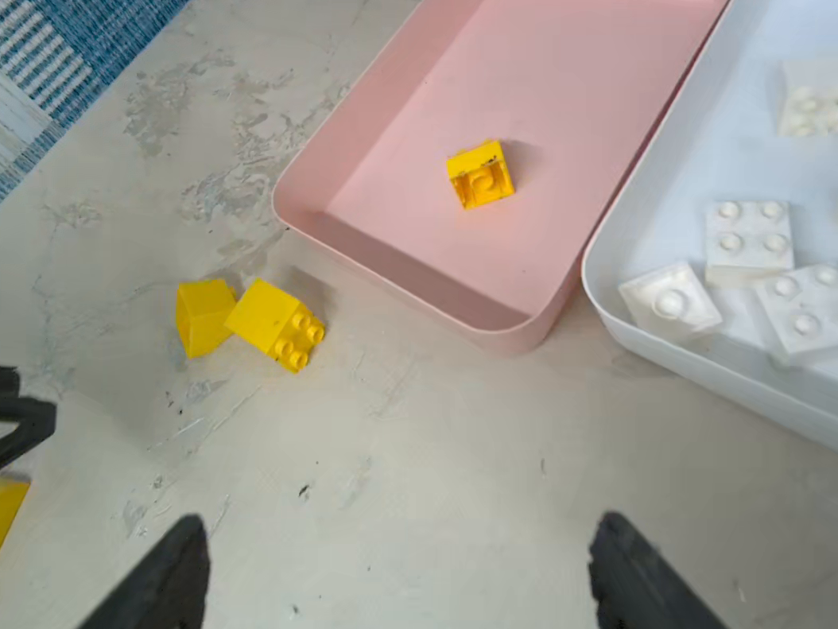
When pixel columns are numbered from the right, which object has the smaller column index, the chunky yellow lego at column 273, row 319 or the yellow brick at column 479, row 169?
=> The yellow brick
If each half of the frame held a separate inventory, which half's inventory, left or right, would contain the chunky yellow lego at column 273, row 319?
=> Left
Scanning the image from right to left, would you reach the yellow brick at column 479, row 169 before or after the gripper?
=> Before
